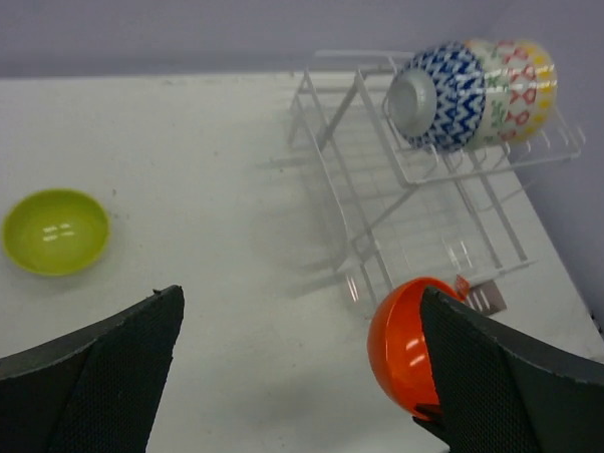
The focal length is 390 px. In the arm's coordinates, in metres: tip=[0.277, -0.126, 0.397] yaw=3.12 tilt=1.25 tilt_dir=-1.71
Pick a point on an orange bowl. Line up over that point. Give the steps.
Orange bowl: pixel (397, 351)
Spot straight below the gripper: (202, 376)
Offset right in the image ≈ 0.130 m
Offset up in the image ≈ 0.007 m
Image right, in the arm's axes = (cos(yaw), sin(yaw)) = (cos(3.12), sin(3.12)) = (-1.000, 0.022)
Image up, in the arm's axes = (-sin(yaw), cos(yaw)) = (-0.022, -1.000)
Move = offset right * image right + offset up * image up = 0.130 * (-1.000, 0.022) + 0.007 * (-0.022, -1.000) = (-0.130, -0.004) m
Goal = tip + move = (0.277, -0.126) + (-0.130, -0.004) = (0.147, -0.130) m
Distance to move = sqrt((-0.130)^2 + (-0.004)^2) = 0.130 m
Lined up before the move (within 0.02 m)? 0.130 >= 0.02, so no
